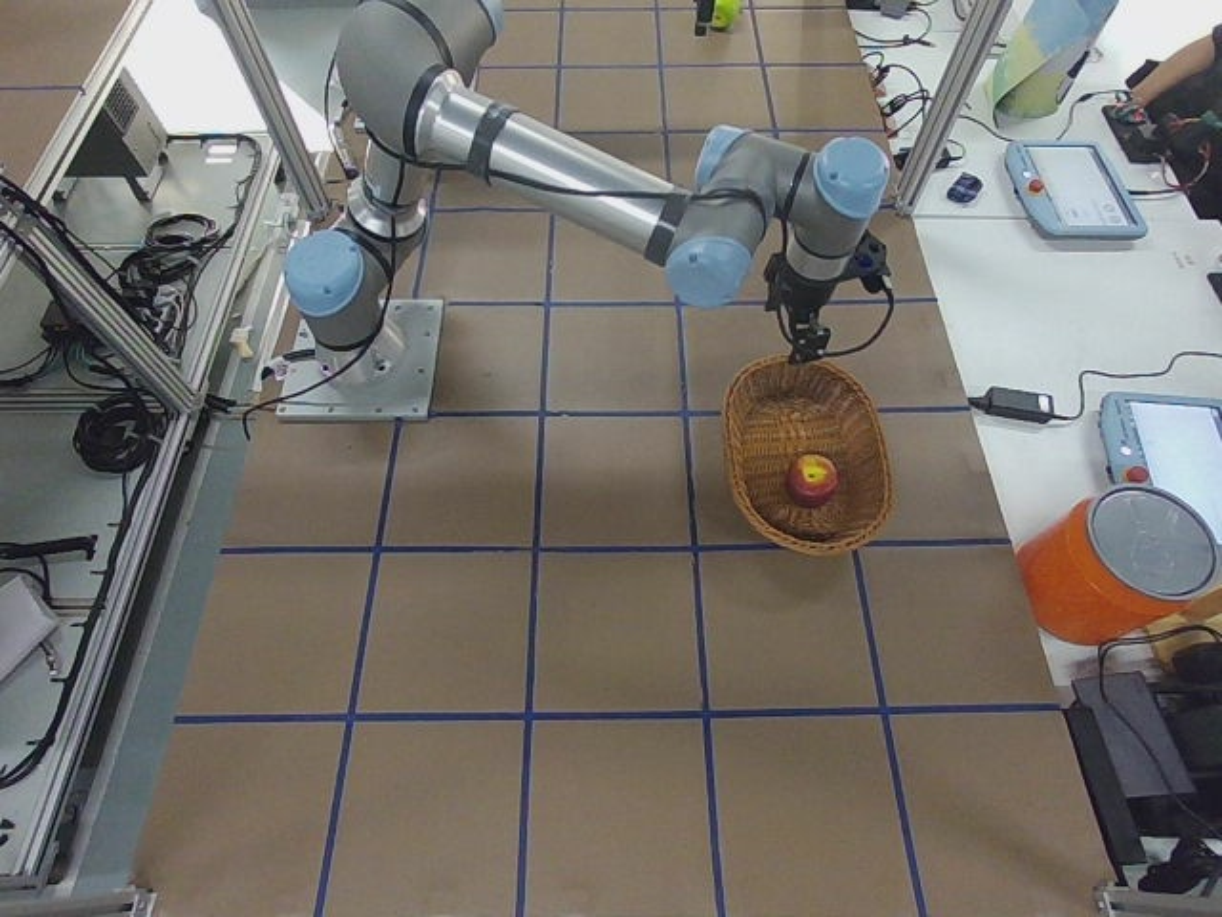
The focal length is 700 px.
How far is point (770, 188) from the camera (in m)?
0.73
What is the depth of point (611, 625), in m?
1.01
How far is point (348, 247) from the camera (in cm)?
103.8
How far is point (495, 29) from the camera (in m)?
0.80
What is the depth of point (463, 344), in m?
1.26
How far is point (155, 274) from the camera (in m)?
2.17
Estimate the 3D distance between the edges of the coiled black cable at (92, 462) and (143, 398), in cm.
20.8
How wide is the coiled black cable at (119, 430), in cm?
22.0
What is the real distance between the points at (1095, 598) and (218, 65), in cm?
162.1
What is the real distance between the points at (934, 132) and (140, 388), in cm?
201.9
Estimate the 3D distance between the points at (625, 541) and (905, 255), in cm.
80.0
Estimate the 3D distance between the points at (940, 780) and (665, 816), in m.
0.36
